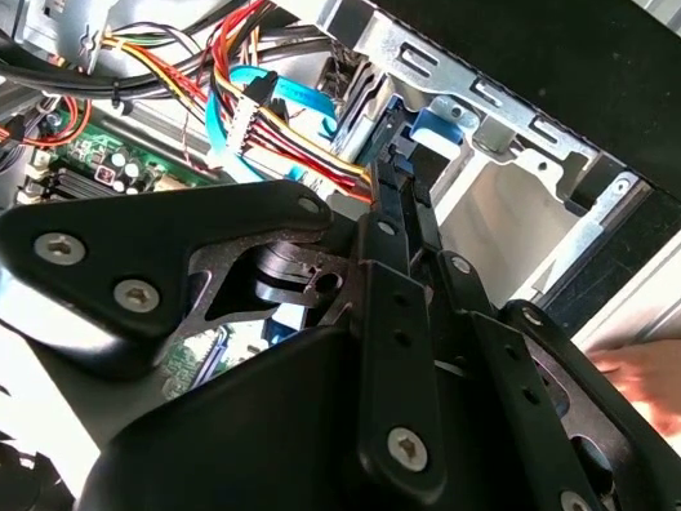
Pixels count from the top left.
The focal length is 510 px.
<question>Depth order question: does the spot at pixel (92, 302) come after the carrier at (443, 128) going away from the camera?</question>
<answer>no</answer>
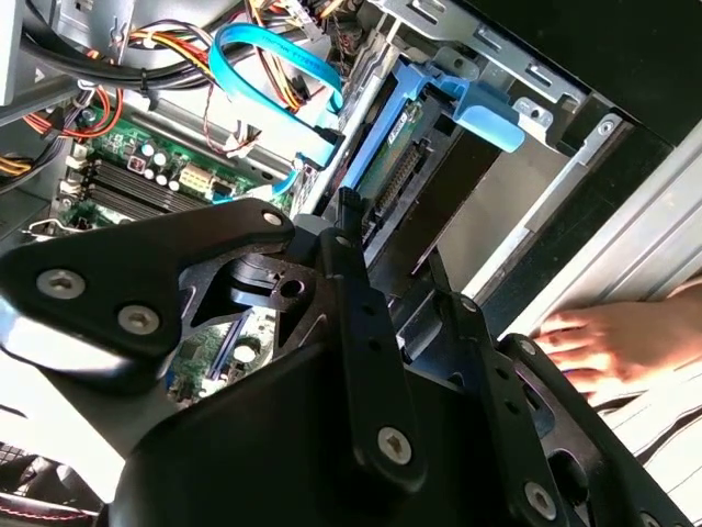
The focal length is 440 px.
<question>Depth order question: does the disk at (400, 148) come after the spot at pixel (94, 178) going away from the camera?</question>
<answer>no</answer>
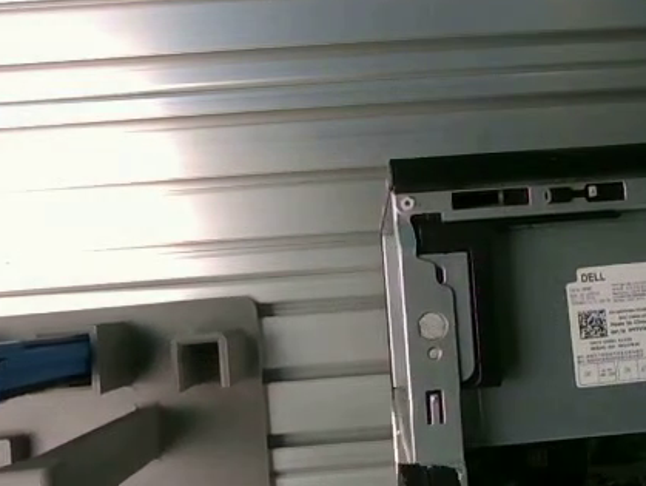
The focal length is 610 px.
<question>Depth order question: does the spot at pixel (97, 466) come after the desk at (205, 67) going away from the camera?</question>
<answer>no</answer>
